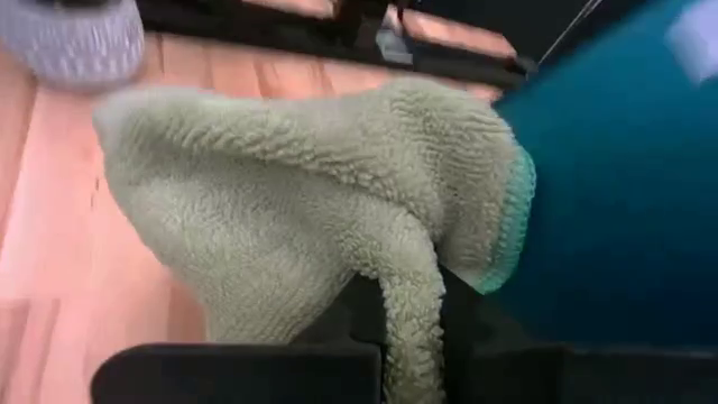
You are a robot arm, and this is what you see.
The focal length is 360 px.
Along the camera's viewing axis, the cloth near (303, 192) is 4 in out.
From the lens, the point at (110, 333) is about 8 in away.
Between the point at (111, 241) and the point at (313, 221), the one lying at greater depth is the point at (111, 241).
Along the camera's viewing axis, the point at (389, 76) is 18 in out.
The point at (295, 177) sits 4 in from the camera.
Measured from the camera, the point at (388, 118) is 4 in away.
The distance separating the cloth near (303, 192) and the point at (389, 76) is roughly 15 in.
